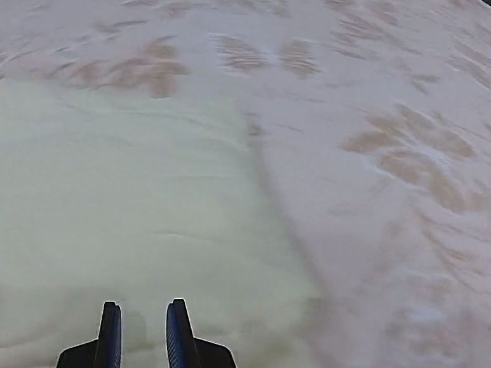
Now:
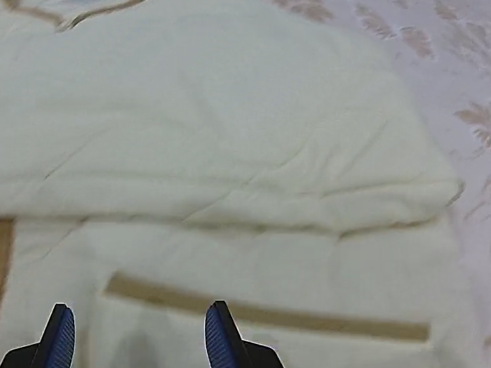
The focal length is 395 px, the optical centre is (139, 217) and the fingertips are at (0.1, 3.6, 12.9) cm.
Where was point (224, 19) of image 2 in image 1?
[32, 145]
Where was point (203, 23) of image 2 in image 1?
[11, 158]
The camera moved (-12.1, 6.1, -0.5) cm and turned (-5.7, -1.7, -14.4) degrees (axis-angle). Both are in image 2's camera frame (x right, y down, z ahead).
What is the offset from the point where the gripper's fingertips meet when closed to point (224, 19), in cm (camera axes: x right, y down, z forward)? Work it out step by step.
Same point in image 1: (32, 145)
Lens distortion: too large to triangulate
Depth by eye ≈ 28.9 cm
Right of the camera ≈ 7.0 cm
Down from the camera ≈ -16.2 cm
From the fingertips = (right, down, depth) − fingertips = (7.0, -16.2, 28.9) − (0.1, 3.6, 12.9) = (6.9, -19.8, 16.0) cm
Is that point where the fingertips would close? no
